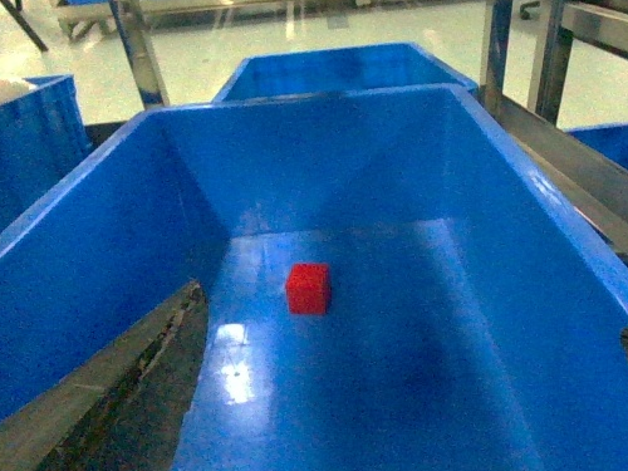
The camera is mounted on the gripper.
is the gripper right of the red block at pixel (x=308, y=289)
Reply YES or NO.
YES.

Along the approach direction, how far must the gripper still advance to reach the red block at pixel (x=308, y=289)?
28.6 centimeters.

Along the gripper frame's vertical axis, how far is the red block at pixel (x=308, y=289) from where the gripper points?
Down by 24.8 centimeters.

